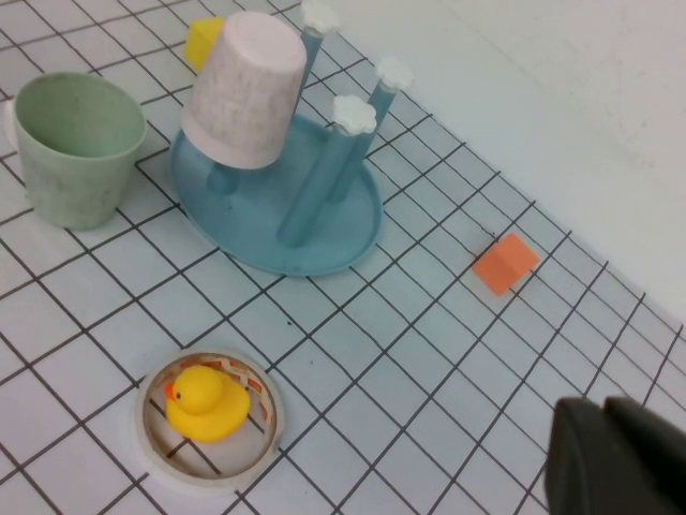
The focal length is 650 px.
Prompt: A list sorted from nearest to farthest from the camera puts the duck before the orange cube at (504, 263). Is that order correct or wrong?
a: correct
b: wrong
Response: a

Prompt: Which half of a non-mirrored copy of this photo contains the duck, right or left?
a: right
b: left
Response: b

Prompt: To line the duck up vertically with the orange cube at (504, 263) in the picture, must the duck slide to the left?
a: yes
b: no
Response: b

Prompt: If a cord tied at the lens exactly reached the orange cube at (504, 263), would it be too short for the duck?
a: yes
b: no
Response: b

